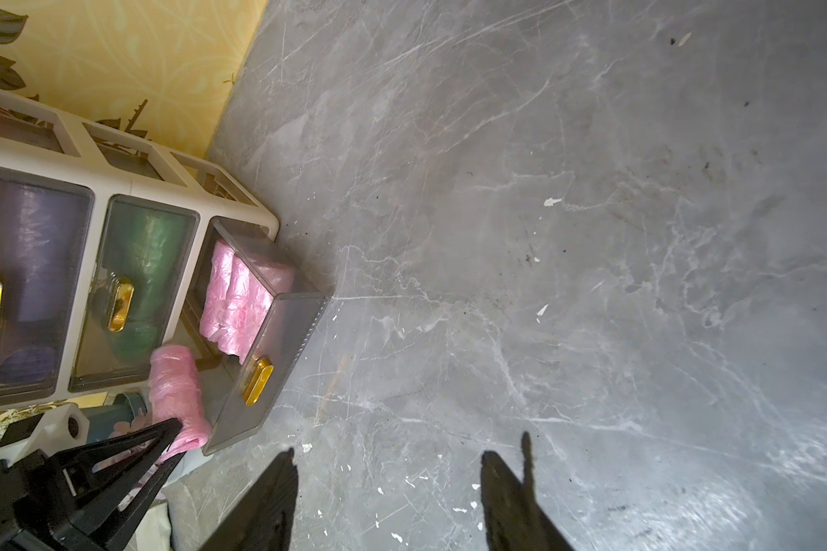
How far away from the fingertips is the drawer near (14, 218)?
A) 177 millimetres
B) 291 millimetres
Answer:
B
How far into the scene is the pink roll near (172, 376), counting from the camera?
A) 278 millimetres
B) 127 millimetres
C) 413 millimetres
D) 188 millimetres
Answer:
A
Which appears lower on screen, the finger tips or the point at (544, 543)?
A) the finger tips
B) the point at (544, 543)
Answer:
B
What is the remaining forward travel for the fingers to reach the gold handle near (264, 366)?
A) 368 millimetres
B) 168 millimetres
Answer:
B
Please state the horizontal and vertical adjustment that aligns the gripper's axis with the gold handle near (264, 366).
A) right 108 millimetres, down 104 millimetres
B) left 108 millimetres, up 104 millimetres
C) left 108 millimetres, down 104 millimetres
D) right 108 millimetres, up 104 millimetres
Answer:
C
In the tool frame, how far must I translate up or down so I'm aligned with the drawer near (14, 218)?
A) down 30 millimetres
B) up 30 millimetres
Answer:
B
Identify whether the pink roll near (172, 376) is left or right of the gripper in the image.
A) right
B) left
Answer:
B
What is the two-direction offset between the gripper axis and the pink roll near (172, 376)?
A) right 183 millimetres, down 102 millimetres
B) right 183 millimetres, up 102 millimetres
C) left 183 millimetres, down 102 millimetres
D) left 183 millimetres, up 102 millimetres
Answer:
C
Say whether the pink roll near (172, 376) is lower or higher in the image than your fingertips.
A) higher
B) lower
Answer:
A
